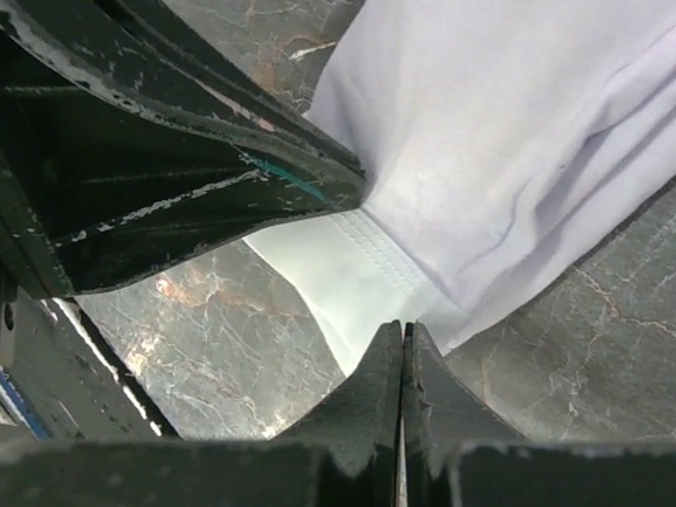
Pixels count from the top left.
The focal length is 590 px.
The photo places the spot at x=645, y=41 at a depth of 13.3 cm.
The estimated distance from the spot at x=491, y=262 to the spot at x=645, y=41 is 6.5 cm.
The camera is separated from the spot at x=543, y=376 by 16.5 cm.
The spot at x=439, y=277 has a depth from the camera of 15.9 cm.
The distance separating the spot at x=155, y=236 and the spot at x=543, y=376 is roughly 11.3 cm.
